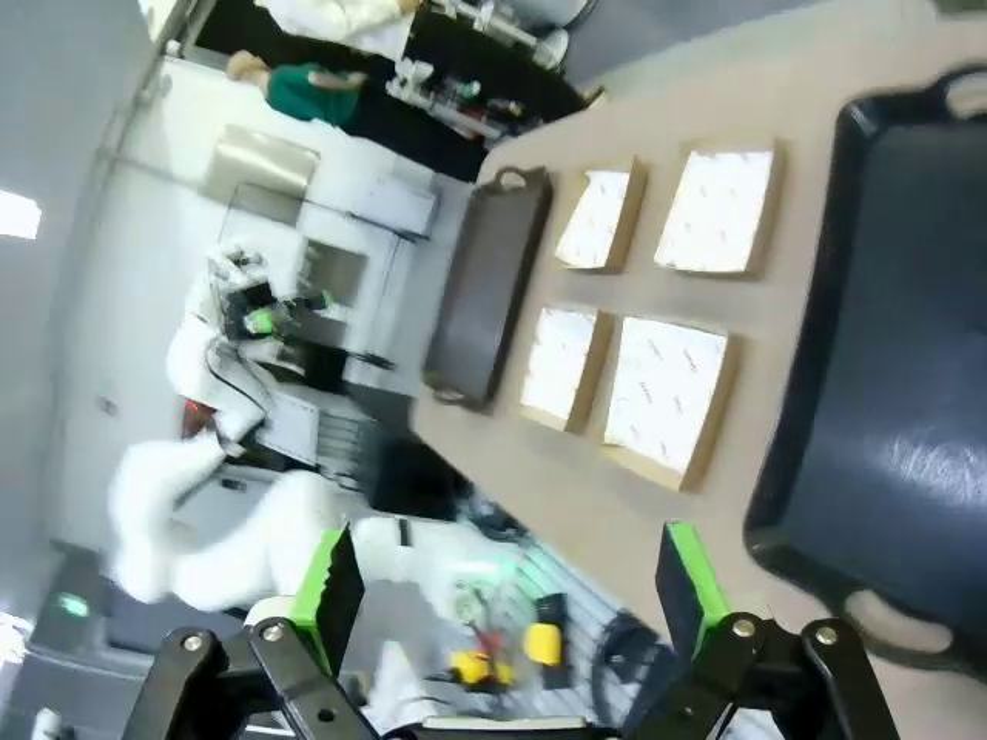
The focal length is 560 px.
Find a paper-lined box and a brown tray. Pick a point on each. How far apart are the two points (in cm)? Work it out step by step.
Paper-lined box: pixel (566, 358), depth ≈ 67.5 cm
Brown tray: pixel (505, 219), depth ≈ 92.3 cm
Gap across the image ≈ 25.7 cm
Depth gap = 92.3 − 67.5 = 24.8 cm
Total distance = √(gap across the image² + depth gap²) = √(25.7² + 24.8²) = 35.7 cm
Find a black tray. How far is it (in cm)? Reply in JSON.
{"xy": [869, 501], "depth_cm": 31.9}
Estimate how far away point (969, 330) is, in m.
0.272
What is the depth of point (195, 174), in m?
3.452
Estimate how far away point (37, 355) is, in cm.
261.6
